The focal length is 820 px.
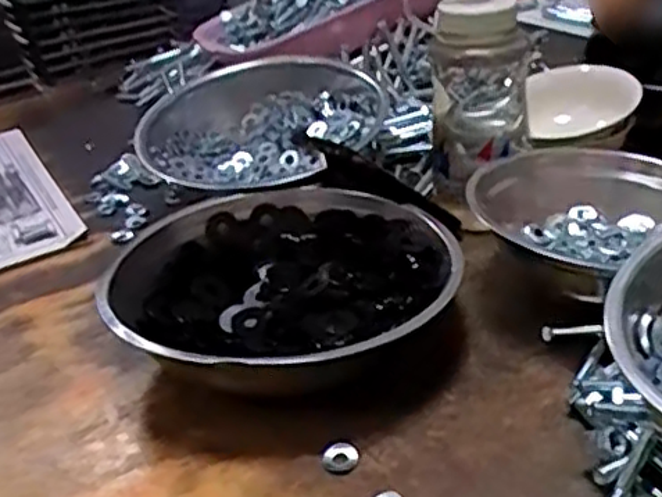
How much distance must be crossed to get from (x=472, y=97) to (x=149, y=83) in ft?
2.502

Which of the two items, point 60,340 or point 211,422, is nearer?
point 211,422

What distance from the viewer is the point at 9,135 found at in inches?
43.99

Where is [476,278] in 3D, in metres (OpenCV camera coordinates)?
(0.123, 0.025, 0.687)

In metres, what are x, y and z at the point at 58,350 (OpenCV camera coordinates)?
(-0.218, 0.082, 0.666)

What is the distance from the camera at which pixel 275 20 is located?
1.127 m

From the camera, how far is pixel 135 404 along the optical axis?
23.44 inches

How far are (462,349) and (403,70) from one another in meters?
0.514

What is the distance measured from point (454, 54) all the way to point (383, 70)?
1.005ft

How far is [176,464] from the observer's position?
536 mm

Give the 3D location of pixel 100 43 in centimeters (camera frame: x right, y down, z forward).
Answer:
(-39.4, -35.0, 141.5)

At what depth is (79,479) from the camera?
537mm

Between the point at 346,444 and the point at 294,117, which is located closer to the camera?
the point at 346,444

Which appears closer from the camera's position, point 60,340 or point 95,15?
point 60,340

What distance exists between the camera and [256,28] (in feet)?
3.760

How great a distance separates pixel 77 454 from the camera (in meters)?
0.555

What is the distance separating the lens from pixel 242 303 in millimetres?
661

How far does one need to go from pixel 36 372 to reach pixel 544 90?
556 mm

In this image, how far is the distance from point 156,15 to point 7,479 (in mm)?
1153

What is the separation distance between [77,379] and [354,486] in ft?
0.811

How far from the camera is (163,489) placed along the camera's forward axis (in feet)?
1.706

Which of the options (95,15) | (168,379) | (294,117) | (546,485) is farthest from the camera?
(95,15)

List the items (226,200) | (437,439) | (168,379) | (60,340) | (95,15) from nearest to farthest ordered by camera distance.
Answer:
(437,439)
(168,379)
(60,340)
(226,200)
(95,15)
